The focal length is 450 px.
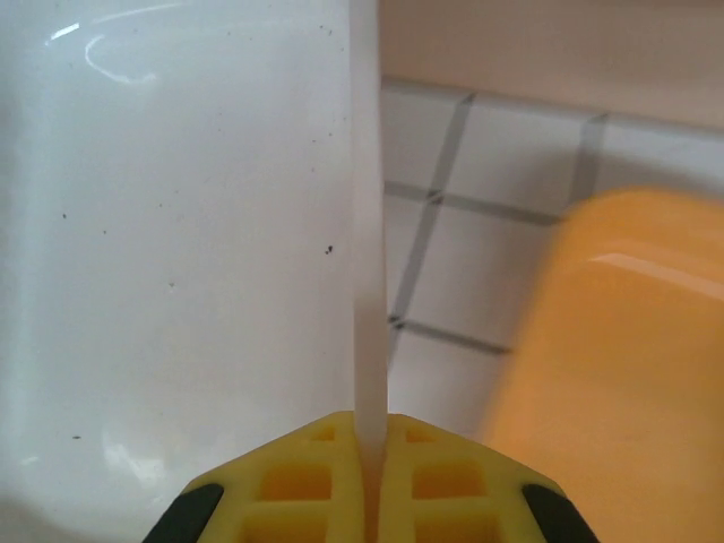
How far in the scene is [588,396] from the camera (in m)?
0.262

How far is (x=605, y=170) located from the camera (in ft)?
1.048

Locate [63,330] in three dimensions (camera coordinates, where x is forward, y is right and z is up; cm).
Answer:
(16.0, -10.7, -2.0)

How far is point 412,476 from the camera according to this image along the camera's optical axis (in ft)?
0.225

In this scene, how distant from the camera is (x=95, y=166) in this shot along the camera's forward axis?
0.557 ft

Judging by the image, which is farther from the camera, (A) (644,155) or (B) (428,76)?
(B) (428,76)

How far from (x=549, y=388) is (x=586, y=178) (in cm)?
15.5

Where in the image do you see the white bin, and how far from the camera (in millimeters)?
(171,226), 159 millimeters

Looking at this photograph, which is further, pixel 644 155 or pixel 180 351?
pixel 644 155

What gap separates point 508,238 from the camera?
0.310m

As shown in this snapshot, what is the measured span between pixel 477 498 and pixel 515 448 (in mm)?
220

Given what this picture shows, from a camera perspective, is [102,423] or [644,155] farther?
[644,155]

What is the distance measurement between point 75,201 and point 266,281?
8.5 centimetres

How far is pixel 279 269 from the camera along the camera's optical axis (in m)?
0.148

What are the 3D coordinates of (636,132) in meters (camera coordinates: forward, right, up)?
(0.327, 0.204, 0.104)

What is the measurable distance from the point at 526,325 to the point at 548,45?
0.189 metres

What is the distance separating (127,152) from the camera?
0.168 meters

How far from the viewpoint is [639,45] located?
280 mm
